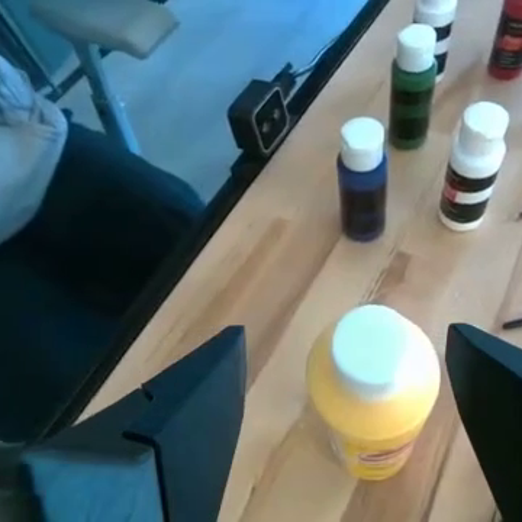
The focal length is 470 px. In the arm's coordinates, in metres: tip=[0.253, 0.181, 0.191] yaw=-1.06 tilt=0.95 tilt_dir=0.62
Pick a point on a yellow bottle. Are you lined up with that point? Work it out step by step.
Yellow bottle: pixel (374, 364)
Going straight down, the gripper lands at: (367, 408)
Error right in the image ≈ 0.004 m
Error up in the image ≈ 0.008 m
Image right, in the arm's axes = (cos(yaw), sin(yaw)) = (cos(-1.06), sin(-1.06)) = (0.489, -0.872)
Image up, in the arm's axes = (-sin(yaw), cos(yaw)) = (0.872, 0.489)
Move = error right × image right + error up × image up = 0.004 × (0.489, -0.872) + 0.008 × (0.872, 0.489) = (0.009, 0.000) m
Target = tip + move = (0.253, 0.181) + (0.009, 0.000) = (0.262, 0.181) m
Distance to move = √(0.009² + 0.000²) = 0.009 m
Lined up (within 0.02 m)? 0.009 < 0.02, so yes
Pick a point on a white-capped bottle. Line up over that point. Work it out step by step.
White-capped bottle: pixel (480, 150)
Going straight down, the gripper lands at: (367, 408)
Error right in the image ≈ 0.076 m
Error up in the image ≈ 0.171 m
Image right, in the arm's axes = (cos(yaw), sin(yaw)) = (cos(-1.06), sin(-1.06)) = (0.489, -0.872)
Image up, in the arm's axes = (-sin(yaw), cos(yaw)) = (0.872, 0.489)
Move = error right × image right + error up × image up = 0.076 × (0.489, -0.872) + 0.171 × (0.872, 0.489) = (0.186, 0.017) m
Target = tip + move = (0.253, 0.181) + (0.186, 0.017) = (0.439, 0.198) m
Distance to move = √(0.186² + 0.017²) = 0.187 m
Lined up to begin with (within 0.02 m)? 0.187 ≥ 0.02, so no
